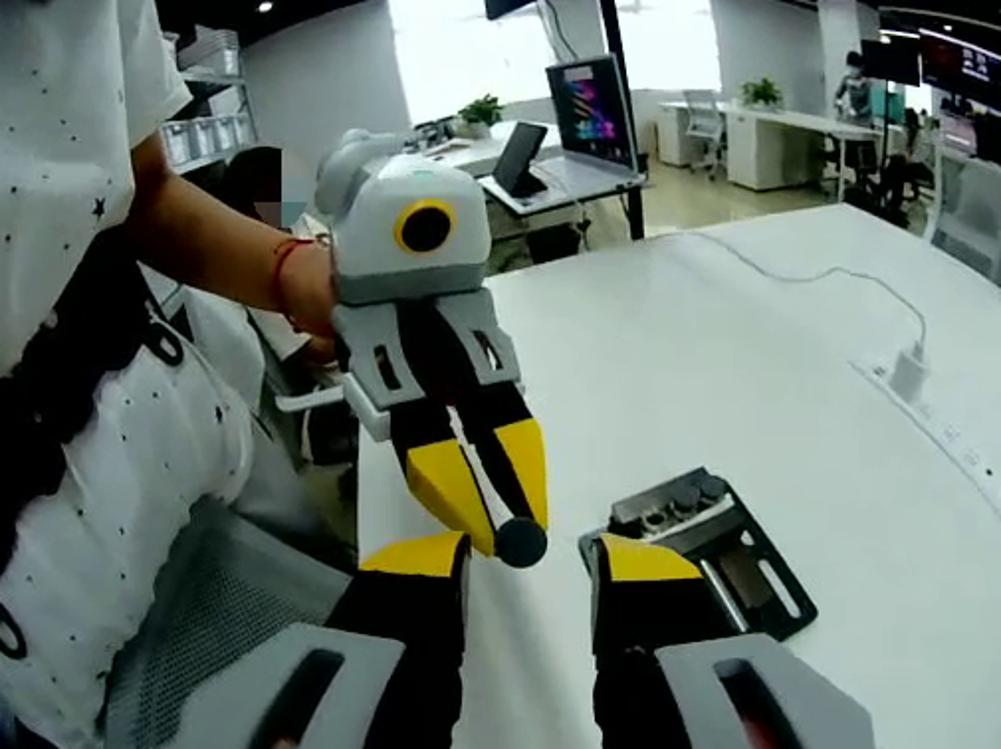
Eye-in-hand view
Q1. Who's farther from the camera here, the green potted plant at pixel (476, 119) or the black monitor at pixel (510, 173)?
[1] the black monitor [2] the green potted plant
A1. 2

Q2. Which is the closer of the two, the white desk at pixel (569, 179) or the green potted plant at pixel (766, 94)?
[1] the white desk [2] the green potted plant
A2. 1

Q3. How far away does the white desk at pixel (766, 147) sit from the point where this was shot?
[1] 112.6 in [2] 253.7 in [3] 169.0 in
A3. 1

